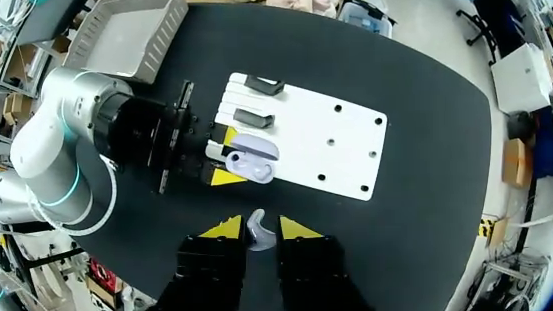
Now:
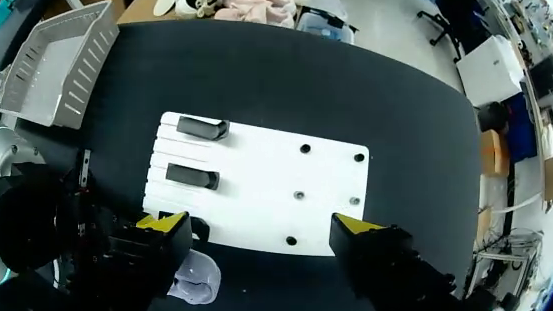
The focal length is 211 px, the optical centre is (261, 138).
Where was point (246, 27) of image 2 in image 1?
[295, 14]
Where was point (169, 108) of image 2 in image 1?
[236, 70]
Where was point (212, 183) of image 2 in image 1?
[269, 123]
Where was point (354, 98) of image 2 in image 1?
[379, 76]
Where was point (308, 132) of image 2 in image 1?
[341, 97]
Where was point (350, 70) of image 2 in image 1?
[377, 54]
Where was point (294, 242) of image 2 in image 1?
[324, 178]
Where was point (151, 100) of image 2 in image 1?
[218, 64]
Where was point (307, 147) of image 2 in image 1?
[339, 107]
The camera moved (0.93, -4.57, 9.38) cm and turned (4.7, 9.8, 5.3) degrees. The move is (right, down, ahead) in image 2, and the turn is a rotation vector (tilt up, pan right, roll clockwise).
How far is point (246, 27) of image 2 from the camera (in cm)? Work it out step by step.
Match in image 1: (295, 14)
Lens distortion: too large to triangulate
Depth ≈ 32.8 cm
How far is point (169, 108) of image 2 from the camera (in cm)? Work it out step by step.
Match in image 1: (236, 70)
Lens distortion: too large to triangulate
Depth ≈ 28.5 cm
